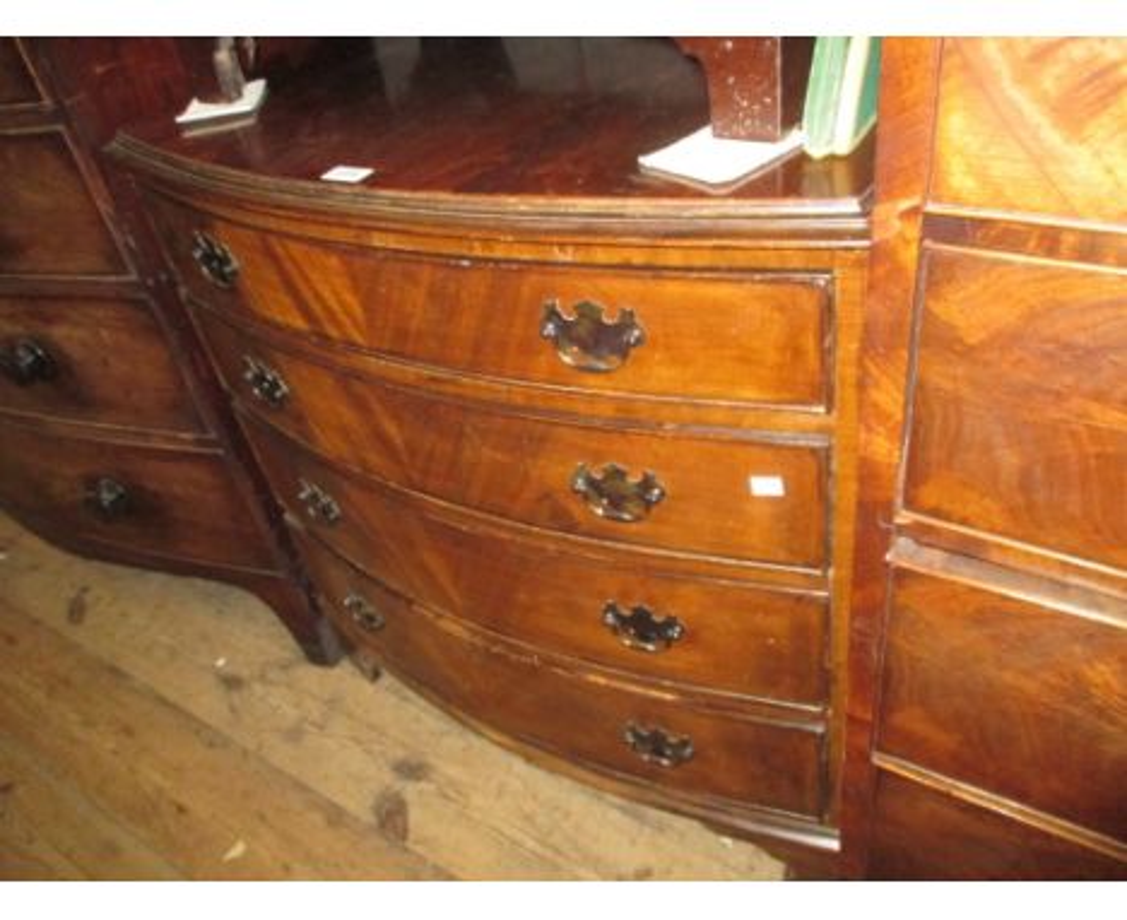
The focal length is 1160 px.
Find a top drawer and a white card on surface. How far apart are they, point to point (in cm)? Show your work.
Top drawer: pixel (526, 316), depth ~ 118.8 cm
White card on surface: pixel (718, 157), depth ~ 110.8 cm
Gap in the image plane ~ 23.4 cm
Depth gap = 118.8 - 110.8 = 8.0 cm
Total distance = sqrt(gap in the image plane**2 + depth gap**2) = sqrt(23.4**2 + 8.0**2) = 24.7 cm
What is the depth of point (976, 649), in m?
1.176
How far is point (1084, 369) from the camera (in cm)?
96.6
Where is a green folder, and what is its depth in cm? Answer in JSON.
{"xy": [841, 95], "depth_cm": 106.0}
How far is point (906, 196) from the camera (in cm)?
95.4
